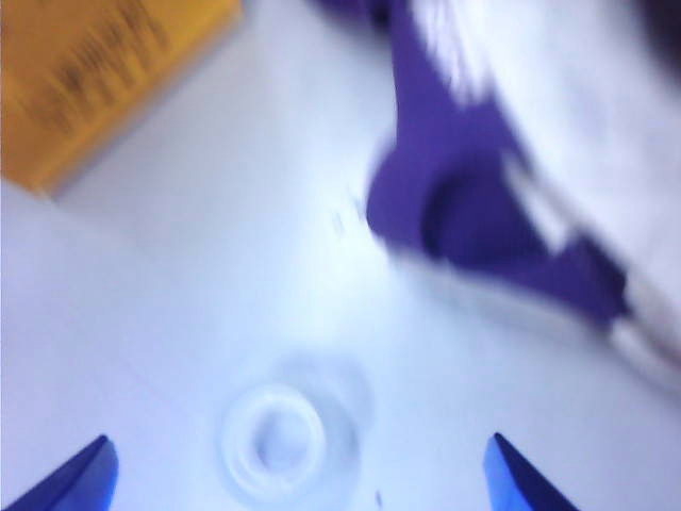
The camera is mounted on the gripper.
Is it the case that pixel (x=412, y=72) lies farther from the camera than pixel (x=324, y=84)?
Nope
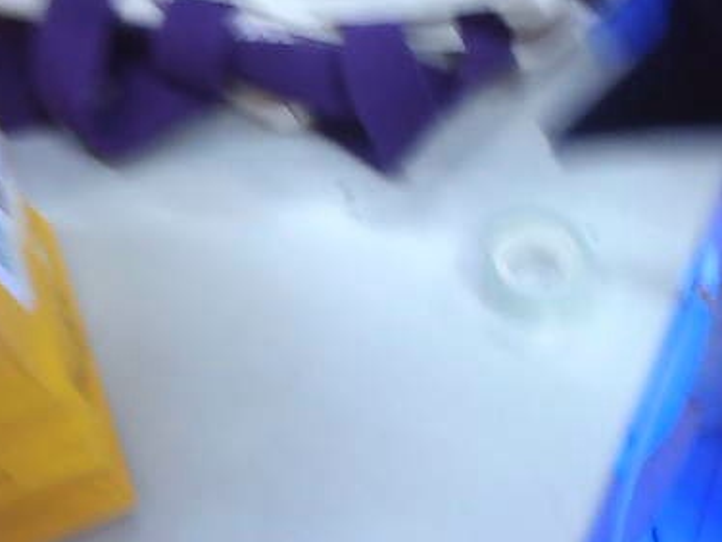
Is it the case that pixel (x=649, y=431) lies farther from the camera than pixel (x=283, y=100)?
Nope
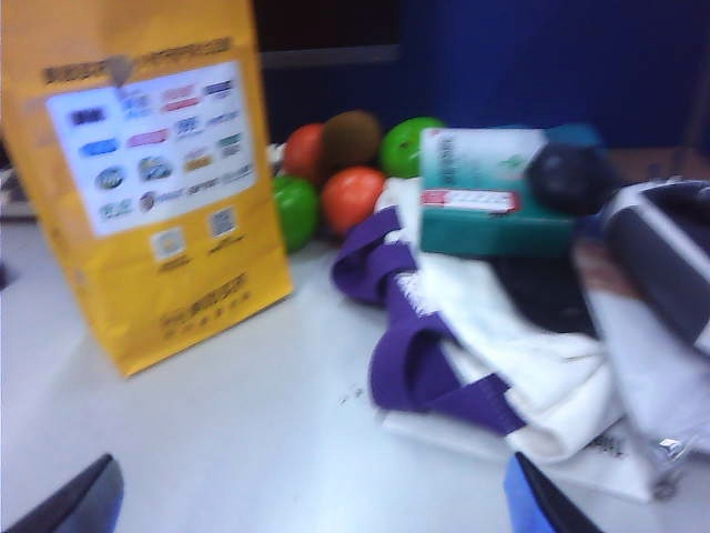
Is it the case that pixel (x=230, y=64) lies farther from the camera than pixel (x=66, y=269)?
Nope
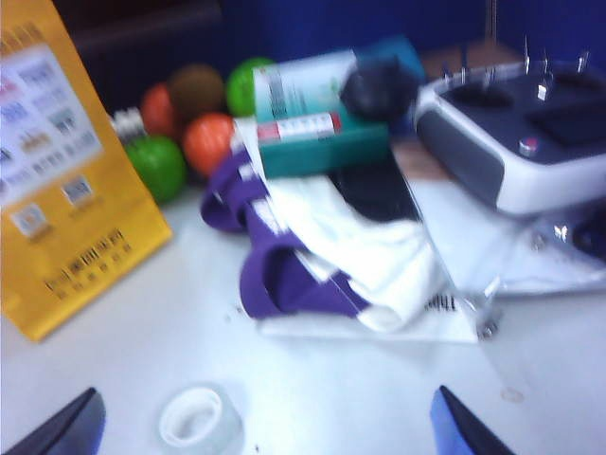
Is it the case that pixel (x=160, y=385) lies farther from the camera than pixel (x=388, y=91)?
Nope
